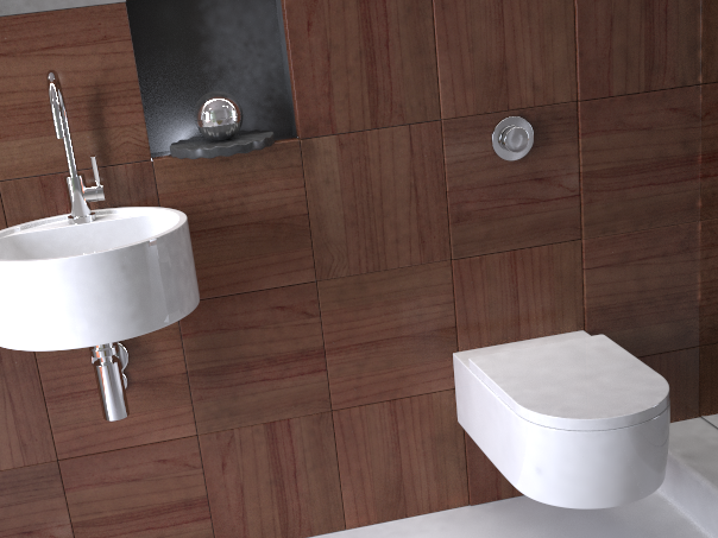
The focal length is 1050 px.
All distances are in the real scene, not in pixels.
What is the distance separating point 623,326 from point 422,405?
52 cm

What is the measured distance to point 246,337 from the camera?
2.36m

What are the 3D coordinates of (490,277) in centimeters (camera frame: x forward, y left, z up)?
(245, -30, -2)

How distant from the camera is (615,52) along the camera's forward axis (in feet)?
7.81

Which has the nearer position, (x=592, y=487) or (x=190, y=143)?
(x=592, y=487)

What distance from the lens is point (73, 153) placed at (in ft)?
6.98

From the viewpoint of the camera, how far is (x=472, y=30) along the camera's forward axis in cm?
230

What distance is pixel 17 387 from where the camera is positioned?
89.3 inches

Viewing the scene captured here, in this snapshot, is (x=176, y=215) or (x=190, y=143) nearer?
(x=176, y=215)

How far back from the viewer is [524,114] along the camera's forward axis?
2.38 meters

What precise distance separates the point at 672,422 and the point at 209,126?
4.49ft

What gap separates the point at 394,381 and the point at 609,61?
2.84 feet

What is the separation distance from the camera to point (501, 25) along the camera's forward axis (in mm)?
2316

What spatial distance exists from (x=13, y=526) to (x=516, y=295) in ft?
4.17

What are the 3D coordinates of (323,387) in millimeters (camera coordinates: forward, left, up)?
(2430, 81, -276)

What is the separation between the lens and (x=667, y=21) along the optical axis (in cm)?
239

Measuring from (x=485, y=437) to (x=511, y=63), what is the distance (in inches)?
32.3

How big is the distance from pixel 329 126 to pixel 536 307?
657mm

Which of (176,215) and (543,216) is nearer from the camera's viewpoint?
(176,215)

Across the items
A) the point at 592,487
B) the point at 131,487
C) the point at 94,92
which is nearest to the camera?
the point at 592,487

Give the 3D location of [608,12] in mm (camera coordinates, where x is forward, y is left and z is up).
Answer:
(2354, -542, 557)

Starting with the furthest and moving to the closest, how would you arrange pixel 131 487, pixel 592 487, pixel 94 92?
pixel 131 487
pixel 94 92
pixel 592 487

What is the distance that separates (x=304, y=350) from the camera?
2.40 m
